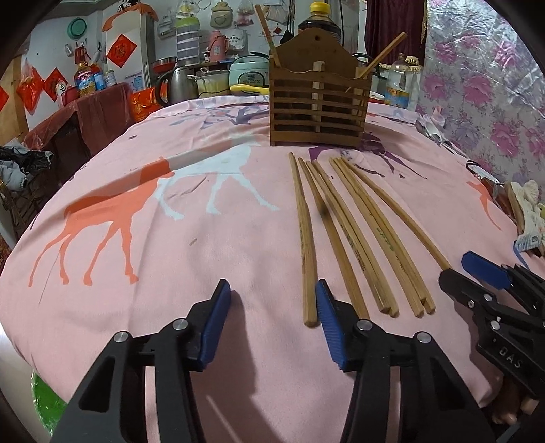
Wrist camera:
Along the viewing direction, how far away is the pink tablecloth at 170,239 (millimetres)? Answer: It's about 154 mm away.
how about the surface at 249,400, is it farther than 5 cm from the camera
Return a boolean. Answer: True
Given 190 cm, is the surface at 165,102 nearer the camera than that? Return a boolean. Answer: True
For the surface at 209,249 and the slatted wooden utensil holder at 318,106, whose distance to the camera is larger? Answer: The slatted wooden utensil holder at 318,106 is farther.
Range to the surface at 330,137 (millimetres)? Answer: I'd estimate 281 mm.
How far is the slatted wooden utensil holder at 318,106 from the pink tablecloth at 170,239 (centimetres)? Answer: Just about 25.1 cm.
